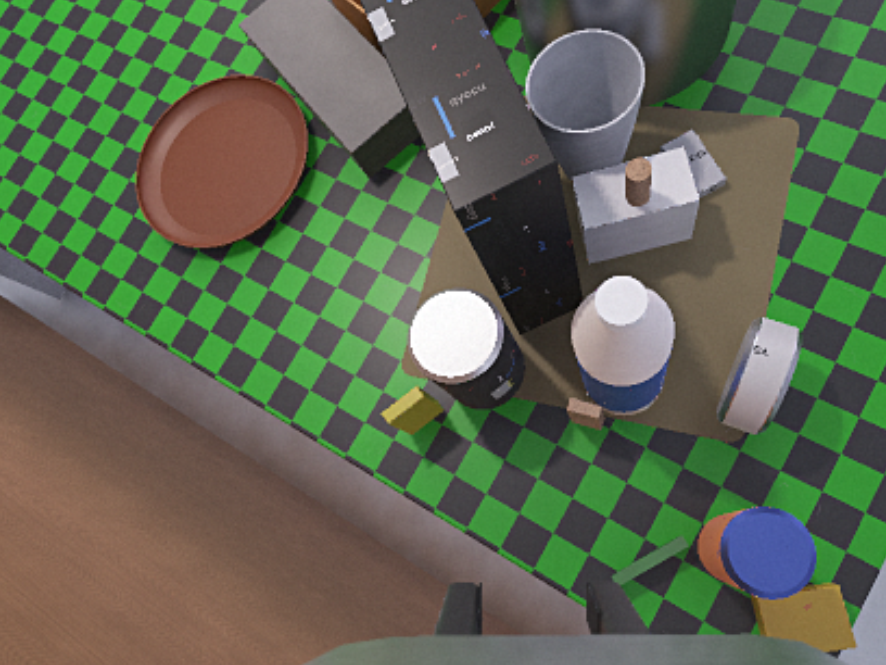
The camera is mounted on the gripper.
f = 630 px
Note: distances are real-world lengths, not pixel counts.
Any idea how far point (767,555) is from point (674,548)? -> approx. 12.2 cm
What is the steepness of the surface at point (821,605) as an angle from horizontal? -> approx. 0°
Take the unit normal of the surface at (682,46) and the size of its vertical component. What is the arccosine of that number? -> approx. 89°
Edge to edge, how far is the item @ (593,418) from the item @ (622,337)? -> approx. 0.6 cm
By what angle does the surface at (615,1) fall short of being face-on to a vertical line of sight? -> approx. 90°
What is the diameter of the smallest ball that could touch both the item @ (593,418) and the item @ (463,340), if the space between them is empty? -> approx. 5.2 cm
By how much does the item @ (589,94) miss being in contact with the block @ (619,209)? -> approx. 1.2 cm
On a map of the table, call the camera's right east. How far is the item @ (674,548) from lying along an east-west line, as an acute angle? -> approx. 28°
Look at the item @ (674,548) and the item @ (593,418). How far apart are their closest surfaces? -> approx. 10.4 cm
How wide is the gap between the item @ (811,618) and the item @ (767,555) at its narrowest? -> approx. 0.9 cm
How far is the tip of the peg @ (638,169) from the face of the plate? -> approx. 3.8 cm
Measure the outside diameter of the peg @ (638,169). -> approx. 1.9 cm
